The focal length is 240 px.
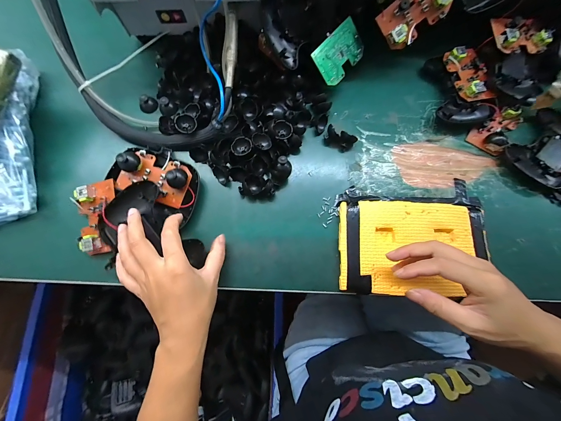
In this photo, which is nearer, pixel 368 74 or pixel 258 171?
pixel 258 171

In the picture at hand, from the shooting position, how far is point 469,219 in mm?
322

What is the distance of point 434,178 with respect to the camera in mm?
355

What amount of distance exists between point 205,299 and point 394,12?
444 millimetres

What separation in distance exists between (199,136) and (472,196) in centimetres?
39.8

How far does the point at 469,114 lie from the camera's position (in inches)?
14.61

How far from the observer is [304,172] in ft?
1.15

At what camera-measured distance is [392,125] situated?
377 mm

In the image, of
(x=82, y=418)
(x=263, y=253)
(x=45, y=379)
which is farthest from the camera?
(x=82, y=418)

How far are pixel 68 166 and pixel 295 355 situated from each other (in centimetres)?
48.4

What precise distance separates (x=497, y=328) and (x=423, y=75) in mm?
371

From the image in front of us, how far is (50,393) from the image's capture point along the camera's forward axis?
2.159 ft

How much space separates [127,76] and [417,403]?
1.795 feet

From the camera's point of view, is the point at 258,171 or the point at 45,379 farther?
the point at 45,379

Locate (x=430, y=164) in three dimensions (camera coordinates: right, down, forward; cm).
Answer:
(22.4, -6.9, 36.3)

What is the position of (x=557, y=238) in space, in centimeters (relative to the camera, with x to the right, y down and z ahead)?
(38.7, 3.9, 33.8)

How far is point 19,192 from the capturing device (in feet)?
1.02

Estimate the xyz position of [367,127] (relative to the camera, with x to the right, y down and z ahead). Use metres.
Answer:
(0.133, -0.128, 0.372)

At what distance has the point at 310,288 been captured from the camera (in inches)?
12.20

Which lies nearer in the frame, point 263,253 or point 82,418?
point 263,253

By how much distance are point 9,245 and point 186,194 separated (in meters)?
0.24

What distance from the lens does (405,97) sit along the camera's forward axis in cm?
39.3

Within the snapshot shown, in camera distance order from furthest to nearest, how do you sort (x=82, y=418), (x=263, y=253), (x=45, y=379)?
1. (x=82, y=418)
2. (x=45, y=379)
3. (x=263, y=253)
